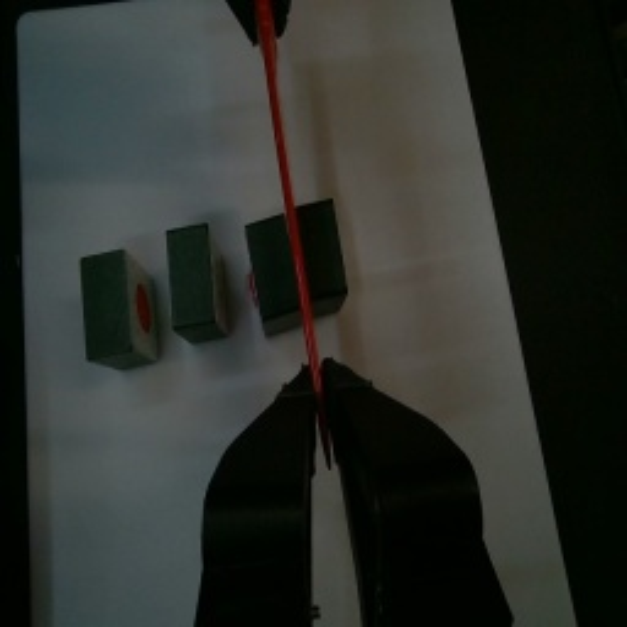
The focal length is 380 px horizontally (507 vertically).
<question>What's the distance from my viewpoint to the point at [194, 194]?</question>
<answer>20.4 cm</answer>
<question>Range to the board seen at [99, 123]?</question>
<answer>21.0 cm</answer>
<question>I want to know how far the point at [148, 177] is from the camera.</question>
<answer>20.5 cm</answer>
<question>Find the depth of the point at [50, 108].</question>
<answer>21.1 cm</answer>
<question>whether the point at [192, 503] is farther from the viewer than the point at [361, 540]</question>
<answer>yes</answer>
